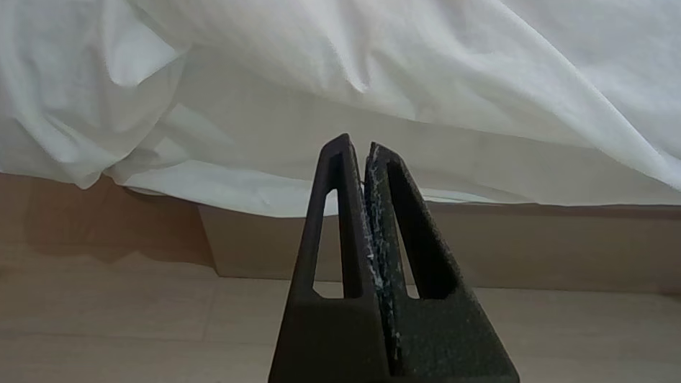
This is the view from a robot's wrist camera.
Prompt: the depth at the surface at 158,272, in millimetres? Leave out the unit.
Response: 880

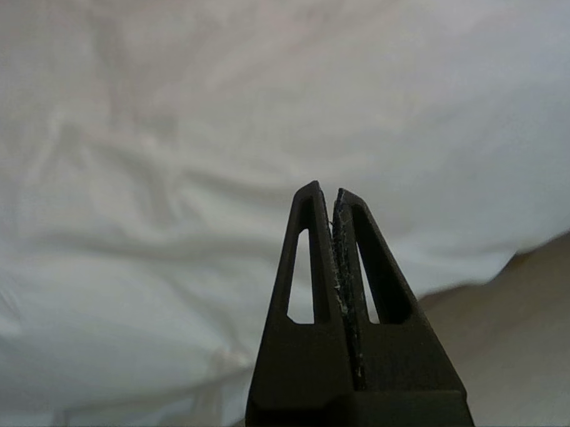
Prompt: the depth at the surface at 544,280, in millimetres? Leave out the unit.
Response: 891

